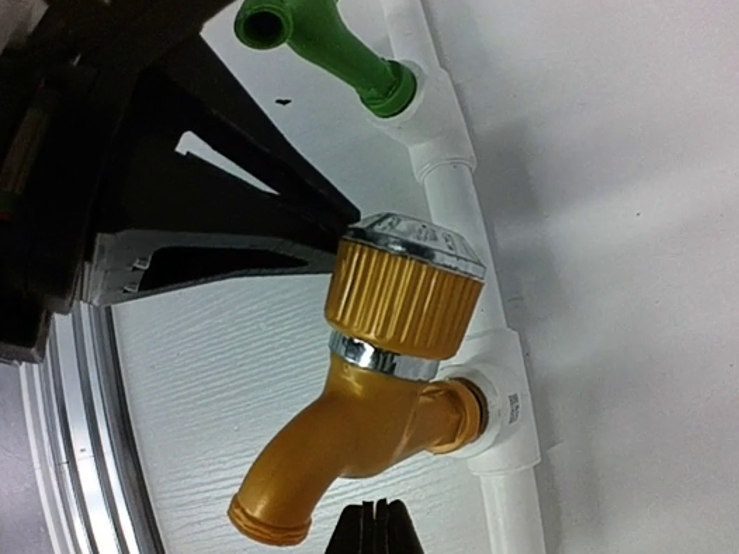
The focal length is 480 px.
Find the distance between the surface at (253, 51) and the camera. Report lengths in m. Roughly 0.327 m from the viewpoint.
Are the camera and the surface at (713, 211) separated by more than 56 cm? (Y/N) N
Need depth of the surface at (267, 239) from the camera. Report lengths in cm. Roughly 11.1 cm from the viewpoint.
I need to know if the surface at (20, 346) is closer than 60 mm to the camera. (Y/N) N
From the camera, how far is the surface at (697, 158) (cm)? 23.1 cm, roughly.
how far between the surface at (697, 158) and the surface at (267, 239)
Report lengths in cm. Just about 25.3 cm.
